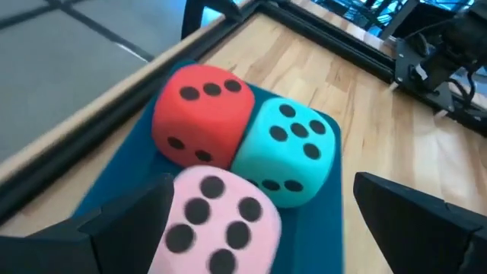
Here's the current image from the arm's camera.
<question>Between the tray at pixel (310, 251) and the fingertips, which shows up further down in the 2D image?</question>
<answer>the tray at pixel (310, 251)</answer>
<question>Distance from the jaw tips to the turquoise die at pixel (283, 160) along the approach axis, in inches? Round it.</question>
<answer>4</answer>
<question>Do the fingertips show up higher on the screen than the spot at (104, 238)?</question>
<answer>yes</answer>
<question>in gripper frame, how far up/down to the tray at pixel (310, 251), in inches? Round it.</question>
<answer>5 down</answer>
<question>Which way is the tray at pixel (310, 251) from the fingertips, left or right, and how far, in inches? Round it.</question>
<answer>2 right</answer>
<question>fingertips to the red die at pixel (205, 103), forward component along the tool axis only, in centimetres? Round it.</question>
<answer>11</answer>
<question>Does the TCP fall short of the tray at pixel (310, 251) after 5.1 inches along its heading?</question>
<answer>no</answer>
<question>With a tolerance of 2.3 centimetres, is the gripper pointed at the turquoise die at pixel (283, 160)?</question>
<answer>no</answer>
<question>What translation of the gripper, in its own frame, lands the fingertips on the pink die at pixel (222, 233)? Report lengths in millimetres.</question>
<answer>24 left, 51 down, 26 forward</answer>
